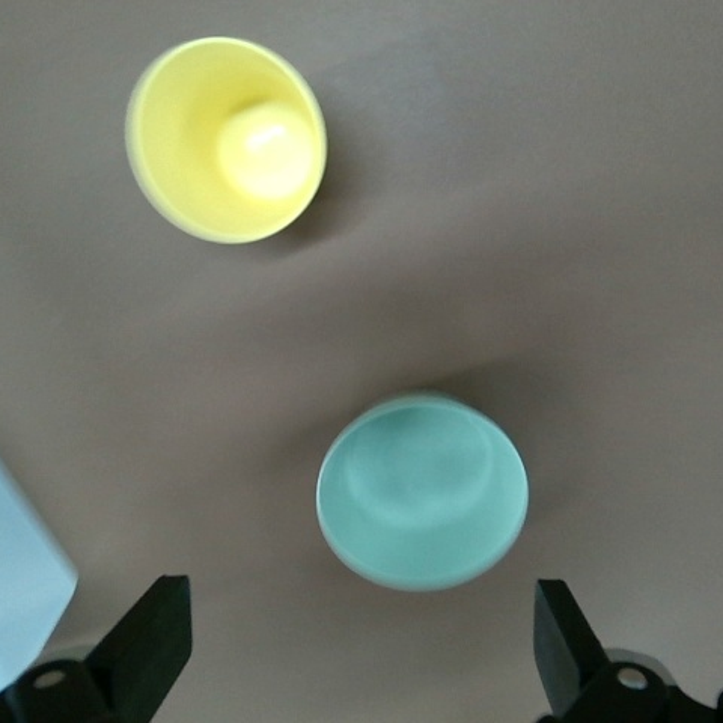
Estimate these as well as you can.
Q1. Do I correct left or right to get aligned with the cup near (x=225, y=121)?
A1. Hmm, left.

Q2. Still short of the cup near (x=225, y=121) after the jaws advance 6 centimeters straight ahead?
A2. Yes

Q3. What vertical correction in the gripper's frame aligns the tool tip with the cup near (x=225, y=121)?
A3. Shift 17.2 centimeters up.

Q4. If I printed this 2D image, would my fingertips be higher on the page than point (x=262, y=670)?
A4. Yes.

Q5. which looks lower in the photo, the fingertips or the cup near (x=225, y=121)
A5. In the photo, the fingertips appear lower than the cup near (x=225, y=121).

